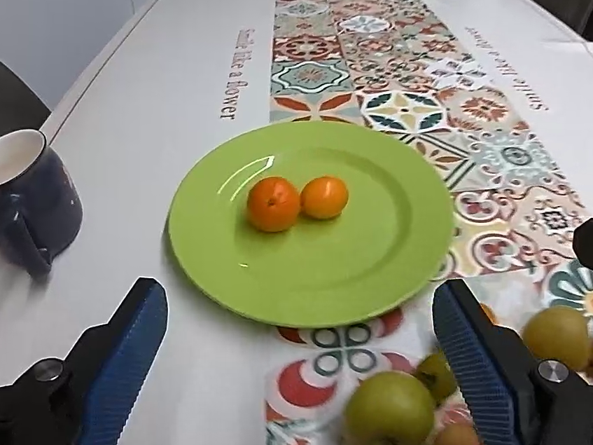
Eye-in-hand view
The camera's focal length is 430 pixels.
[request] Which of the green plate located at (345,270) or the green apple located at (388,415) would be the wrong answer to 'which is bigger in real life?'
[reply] The green apple
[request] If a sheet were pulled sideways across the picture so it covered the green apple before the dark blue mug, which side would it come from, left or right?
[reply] Right
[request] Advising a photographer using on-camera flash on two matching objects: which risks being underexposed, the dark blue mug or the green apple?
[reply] The dark blue mug
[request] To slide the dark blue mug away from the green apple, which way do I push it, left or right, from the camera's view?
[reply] Left
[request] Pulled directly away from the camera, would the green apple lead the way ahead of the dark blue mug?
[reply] No
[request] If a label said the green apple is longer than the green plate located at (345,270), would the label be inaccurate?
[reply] Yes
